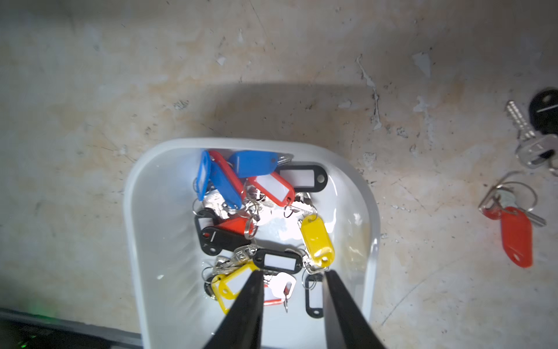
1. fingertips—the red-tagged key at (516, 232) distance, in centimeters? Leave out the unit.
19.8
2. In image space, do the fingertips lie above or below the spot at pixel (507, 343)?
above
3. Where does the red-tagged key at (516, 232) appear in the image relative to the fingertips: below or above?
above
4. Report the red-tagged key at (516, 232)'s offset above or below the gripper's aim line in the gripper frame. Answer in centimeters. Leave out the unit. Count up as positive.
-2.5
